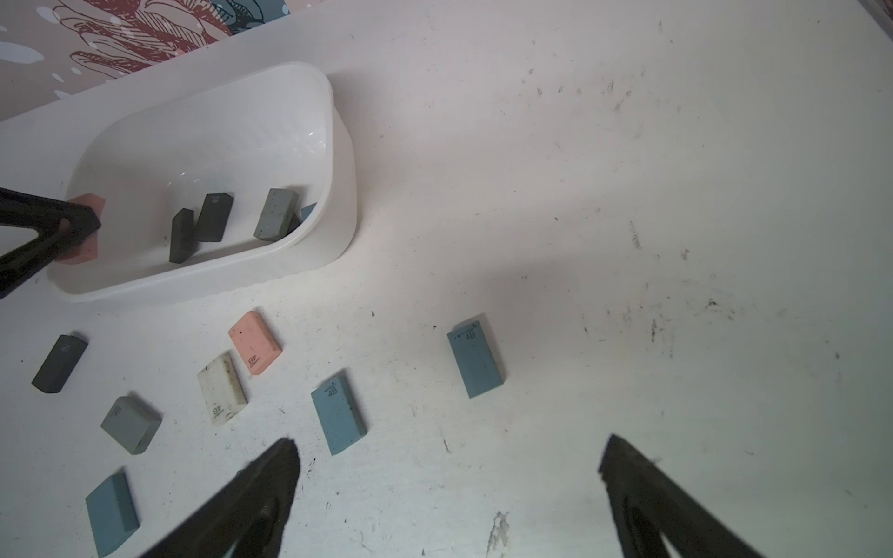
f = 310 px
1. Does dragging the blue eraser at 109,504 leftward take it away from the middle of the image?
yes
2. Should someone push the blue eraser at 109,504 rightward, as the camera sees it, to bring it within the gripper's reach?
yes
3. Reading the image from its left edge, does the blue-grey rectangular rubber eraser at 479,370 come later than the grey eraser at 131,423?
yes
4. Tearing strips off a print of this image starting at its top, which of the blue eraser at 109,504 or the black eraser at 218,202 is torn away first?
the black eraser
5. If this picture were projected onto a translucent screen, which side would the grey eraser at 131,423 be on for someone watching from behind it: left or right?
right
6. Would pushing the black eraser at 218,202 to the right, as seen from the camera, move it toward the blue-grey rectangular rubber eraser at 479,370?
yes
